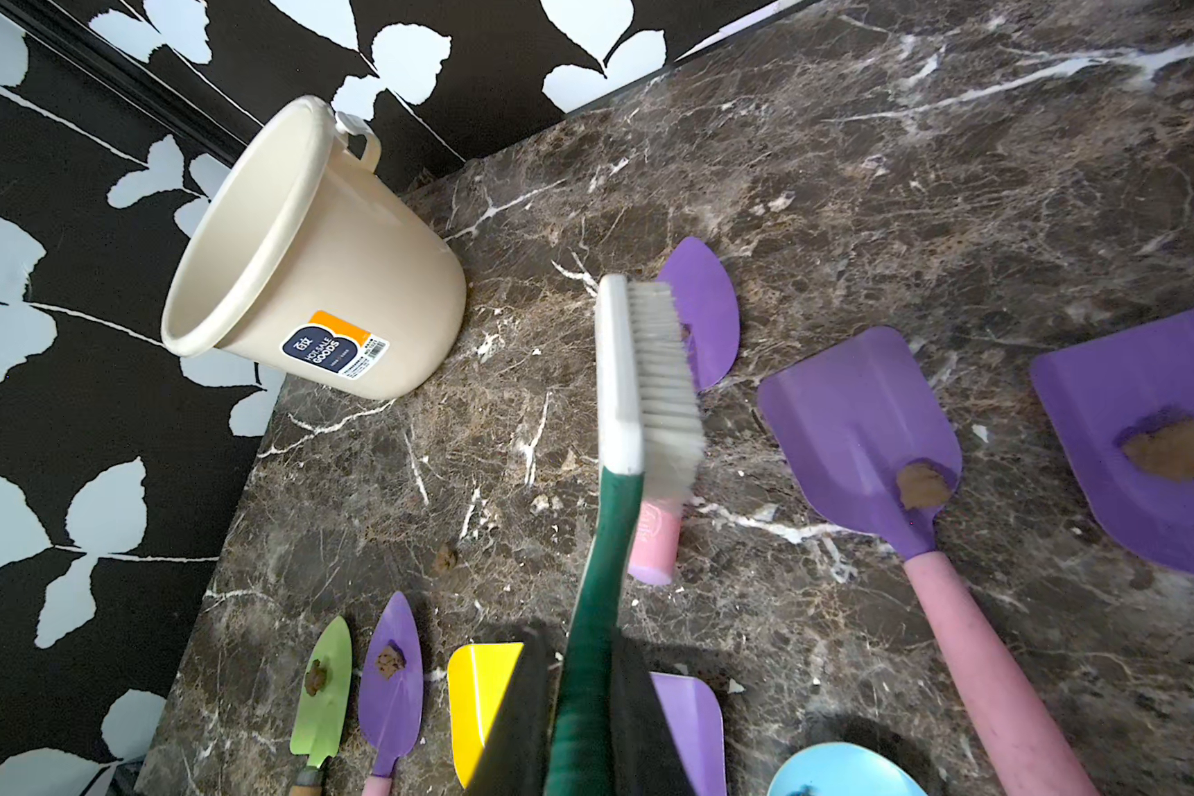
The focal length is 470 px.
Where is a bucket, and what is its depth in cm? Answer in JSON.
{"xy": [320, 283], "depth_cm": 33.2}
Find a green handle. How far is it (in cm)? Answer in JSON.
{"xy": [584, 731], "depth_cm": 7.4}
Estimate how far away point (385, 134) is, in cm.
59.9
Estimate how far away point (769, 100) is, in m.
0.35
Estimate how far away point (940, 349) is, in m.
0.24
